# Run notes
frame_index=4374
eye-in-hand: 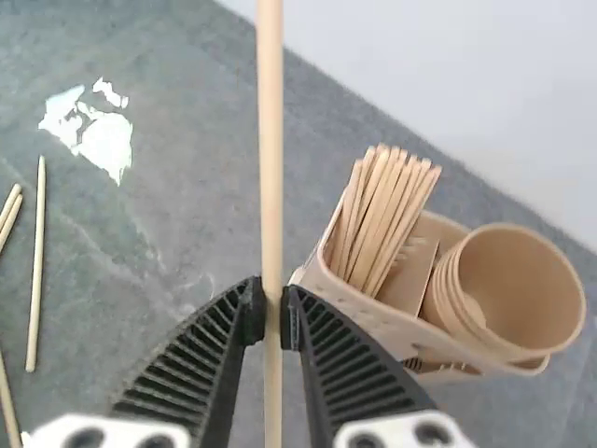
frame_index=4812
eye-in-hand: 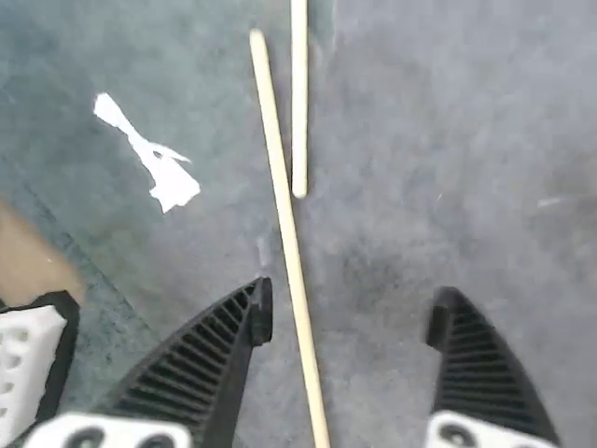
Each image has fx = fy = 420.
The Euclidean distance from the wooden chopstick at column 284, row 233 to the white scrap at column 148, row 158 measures 62 millimeters.
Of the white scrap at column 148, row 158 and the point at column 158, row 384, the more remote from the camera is the white scrap at column 148, row 158.
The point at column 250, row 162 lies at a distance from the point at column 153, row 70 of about 51 millimeters.
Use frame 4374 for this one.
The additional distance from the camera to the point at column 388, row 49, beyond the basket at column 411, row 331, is 184 millimeters.
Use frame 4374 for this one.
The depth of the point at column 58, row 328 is 340 millimeters.
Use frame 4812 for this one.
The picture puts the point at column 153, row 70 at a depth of 165 millimeters.
